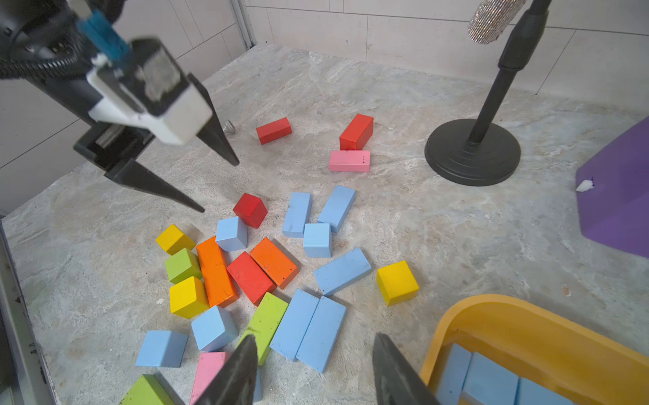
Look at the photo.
- Would the green brick at x=264, y=326 be more than 380 mm from the camera in this shot? (yes/no)
- no
- Tell me the distance from the viewpoint to the point at x=218, y=271.
- 282 mm
- Work out how far the smooth yellow tray at x=492, y=301 is from the green brick at x=264, y=326.
- 204 mm
- i need the depth for the smooth yellow tray at x=492, y=301
- 171 mm
- The point at x=51, y=319 is how far from the camera?
- 309 mm
